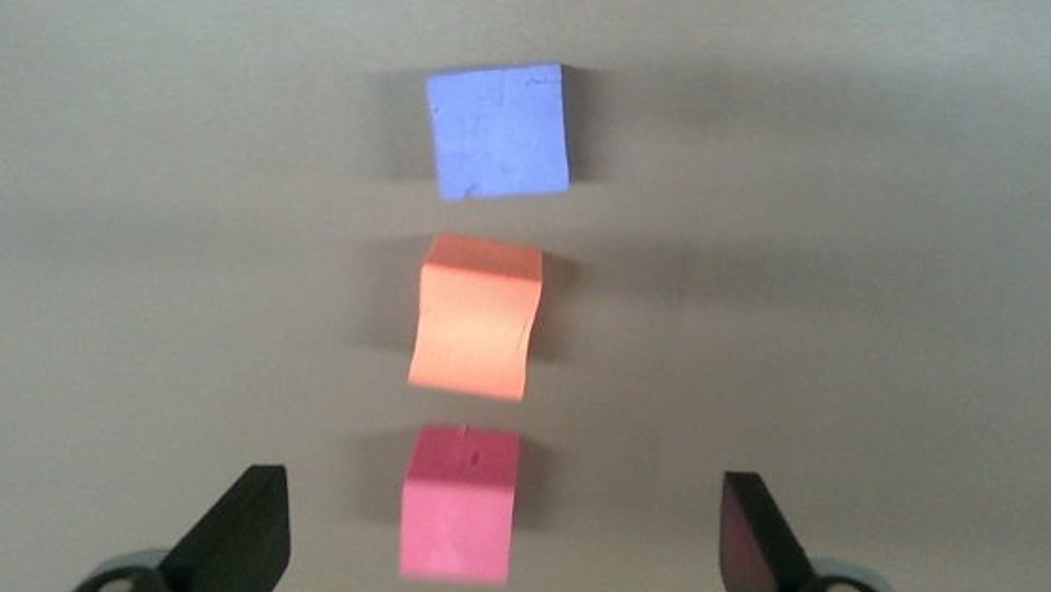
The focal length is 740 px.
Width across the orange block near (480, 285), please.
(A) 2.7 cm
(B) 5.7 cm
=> (B) 5.7 cm
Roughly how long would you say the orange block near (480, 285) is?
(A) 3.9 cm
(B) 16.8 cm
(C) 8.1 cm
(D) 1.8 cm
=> (C) 8.1 cm
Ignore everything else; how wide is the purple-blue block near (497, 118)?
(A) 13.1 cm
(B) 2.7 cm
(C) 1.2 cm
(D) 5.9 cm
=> (D) 5.9 cm
